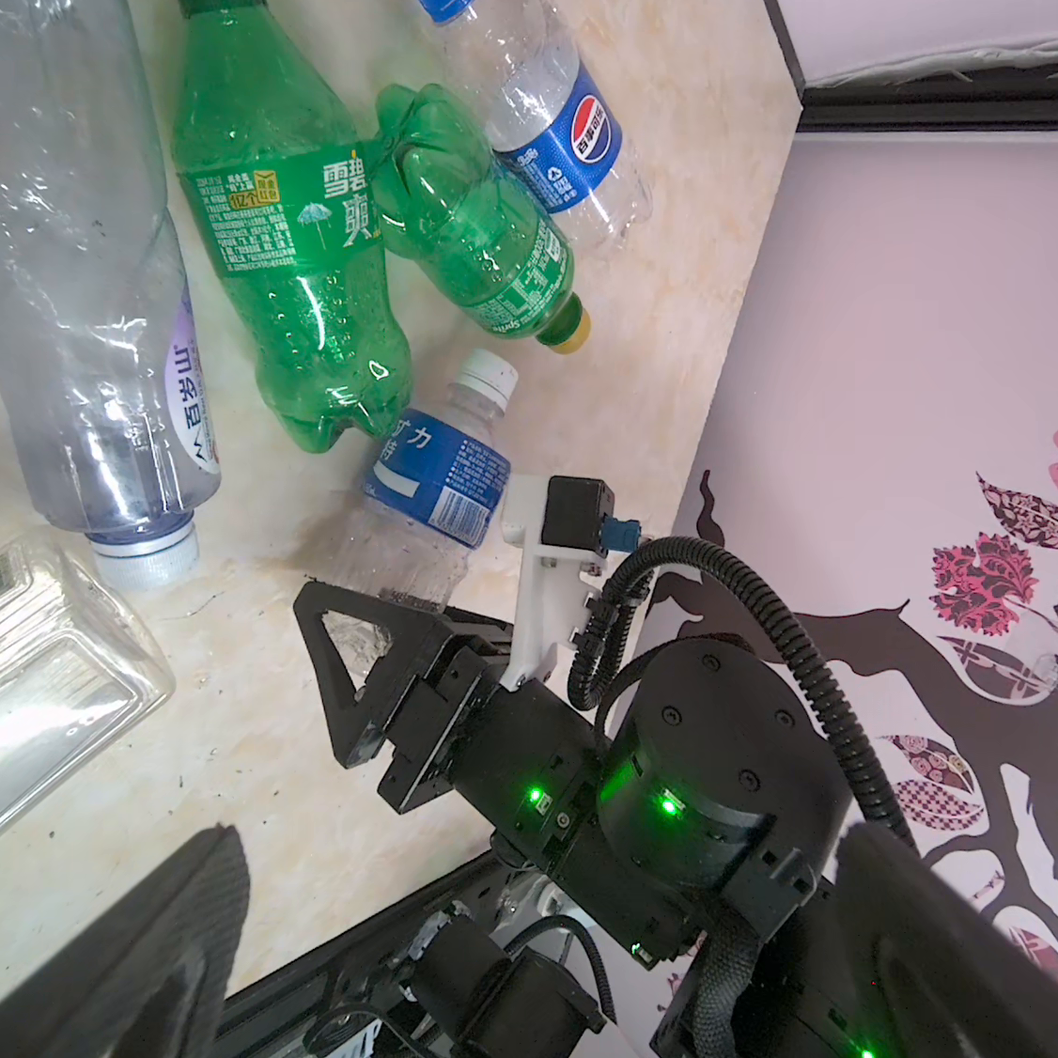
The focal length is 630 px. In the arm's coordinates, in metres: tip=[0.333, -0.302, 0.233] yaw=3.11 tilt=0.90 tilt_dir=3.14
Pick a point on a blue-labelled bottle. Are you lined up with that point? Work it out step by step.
Blue-labelled bottle: at (438, 483)
Where the gripper would land if it went straight down: (70, 515)
Offset right in the image ≈ 0.140 m
Offset up in the image ≈ -0.033 m (measured parallel to the ground, though from here the point appears above the landing spot)
Image right, in the arm's axes = (cos(yaw), sin(yaw)) = (cos(3.11), sin(3.11)) = (-1.000, 0.032)
Image up, in the arm's axes = (-sin(yaw), cos(yaw)) = (-0.032, -1.000)
Move = offset right · image right + offset up · image up = 0.140 · (-1.000, 0.032) + (-0.033) · (-0.032, -1.000) = (-0.139, 0.037) m
New position = tip + move = (0.333, -0.302) + (-0.139, 0.037) = (0.194, -0.265) m
Distance to move = √((-0.139)² + 0.037²) = 0.144 m
Lined up (within 0.02 m)? 0.144 ≥ 0.02, so no
